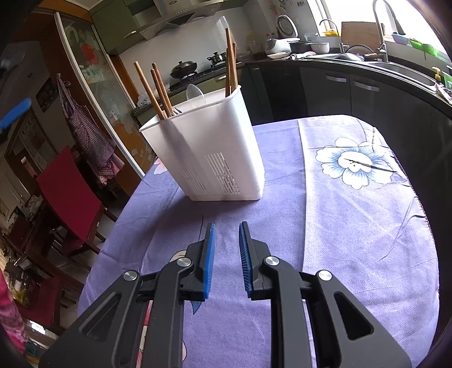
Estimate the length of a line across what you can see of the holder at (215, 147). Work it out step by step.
Actual size ≈ 16.3 cm
Edges: (187, 100), (218, 200)
Size in pixels = sqrt((218 - 187)^2 + (200 - 100)^2) = 105 px
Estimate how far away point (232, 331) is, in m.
0.140
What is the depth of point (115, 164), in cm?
125.4
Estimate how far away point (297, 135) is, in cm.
34.4
